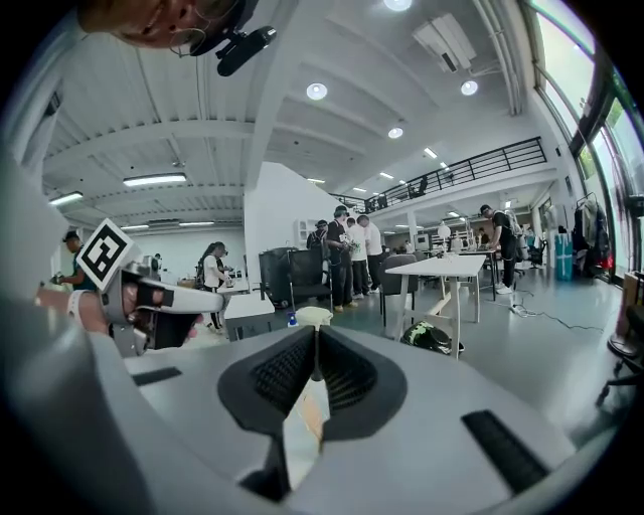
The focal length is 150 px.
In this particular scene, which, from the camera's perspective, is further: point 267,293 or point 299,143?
point 299,143

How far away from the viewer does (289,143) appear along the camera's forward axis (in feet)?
16.78

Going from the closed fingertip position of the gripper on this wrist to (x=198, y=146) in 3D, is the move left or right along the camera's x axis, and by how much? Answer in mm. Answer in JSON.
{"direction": "left", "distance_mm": 1742}

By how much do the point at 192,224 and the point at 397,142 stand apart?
7959 mm

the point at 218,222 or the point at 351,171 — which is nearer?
the point at 218,222

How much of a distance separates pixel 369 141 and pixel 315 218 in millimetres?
4644

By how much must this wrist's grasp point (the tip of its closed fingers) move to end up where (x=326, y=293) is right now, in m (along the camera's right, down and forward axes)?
(0.071, 0.426, 1.720)

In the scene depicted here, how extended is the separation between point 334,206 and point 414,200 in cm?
292.3

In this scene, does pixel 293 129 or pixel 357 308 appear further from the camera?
pixel 293 129

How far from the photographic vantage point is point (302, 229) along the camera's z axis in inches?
153.28

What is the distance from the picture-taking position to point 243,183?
9.695 ft

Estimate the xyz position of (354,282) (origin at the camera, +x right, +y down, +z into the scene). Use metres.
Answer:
(0.584, 0.490, 2.600)

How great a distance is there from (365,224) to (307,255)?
50.37 inches

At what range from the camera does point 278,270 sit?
2531 millimetres

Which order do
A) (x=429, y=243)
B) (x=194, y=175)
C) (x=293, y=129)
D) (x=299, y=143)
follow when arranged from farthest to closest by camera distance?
(x=299, y=143) → (x=293, y=129) → (x=429, y=243) → (x=194, y=175)

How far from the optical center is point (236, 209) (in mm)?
4356

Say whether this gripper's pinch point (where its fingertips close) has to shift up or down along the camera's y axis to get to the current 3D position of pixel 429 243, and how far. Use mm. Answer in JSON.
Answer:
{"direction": "up", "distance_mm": 301}

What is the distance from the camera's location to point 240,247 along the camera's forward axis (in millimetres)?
4762

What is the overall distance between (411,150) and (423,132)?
2.687 feet

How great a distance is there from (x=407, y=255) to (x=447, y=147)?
19.118 feet

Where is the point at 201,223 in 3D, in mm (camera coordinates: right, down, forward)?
(-3834, -975, 4111)

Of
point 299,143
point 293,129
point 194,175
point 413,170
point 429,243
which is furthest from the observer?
point 413,170

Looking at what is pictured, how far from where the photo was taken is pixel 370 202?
6845mm

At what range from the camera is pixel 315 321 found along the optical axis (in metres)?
1.11

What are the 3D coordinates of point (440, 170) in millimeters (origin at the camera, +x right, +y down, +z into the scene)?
(4082, -2876, 4048)

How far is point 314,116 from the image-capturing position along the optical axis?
13.444 feet

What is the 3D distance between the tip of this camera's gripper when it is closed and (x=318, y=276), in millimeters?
2242
